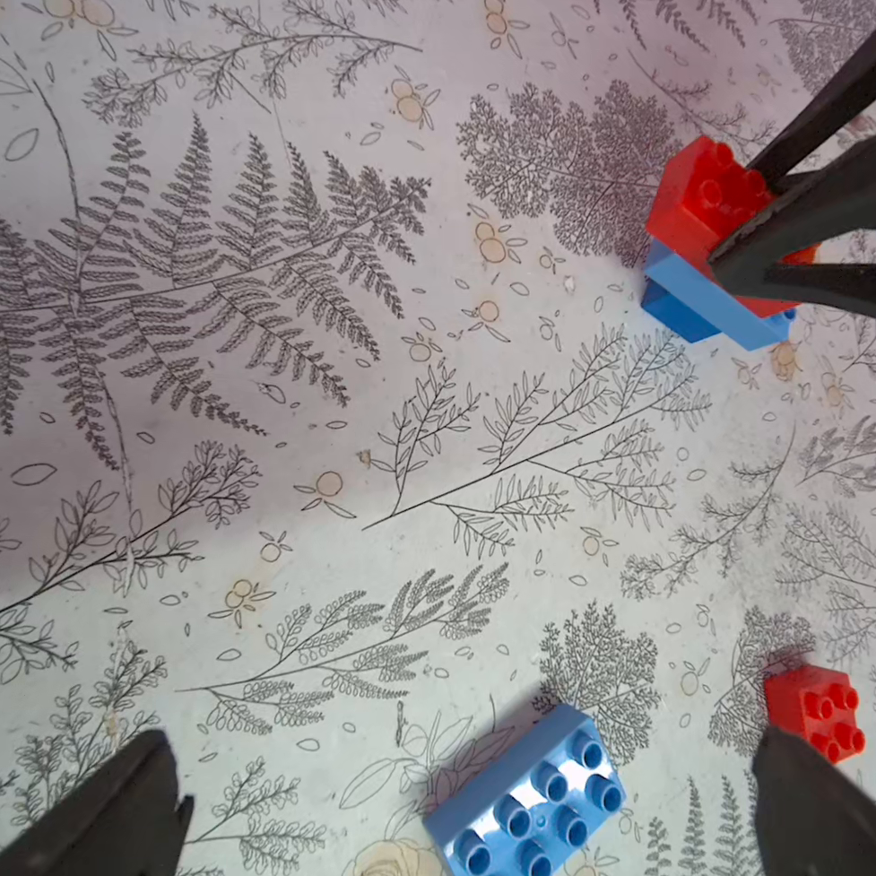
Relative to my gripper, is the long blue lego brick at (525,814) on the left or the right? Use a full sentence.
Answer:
Relative to the gripper, the long blue lego brick at (525,814) is on the right.
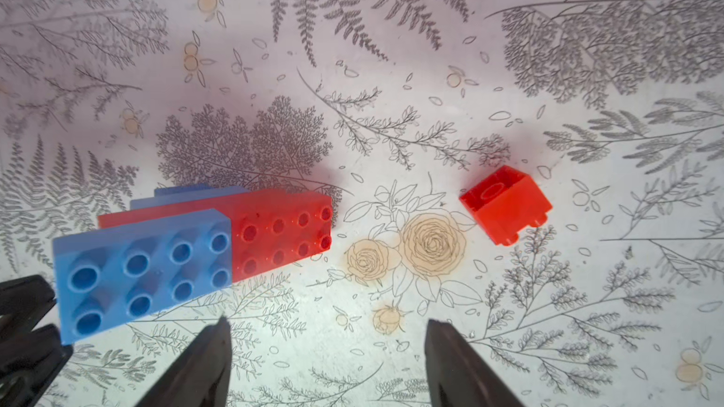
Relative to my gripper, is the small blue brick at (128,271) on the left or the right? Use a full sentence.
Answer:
Relative to the gripper, the small blue brick at (128,271) is on the left.
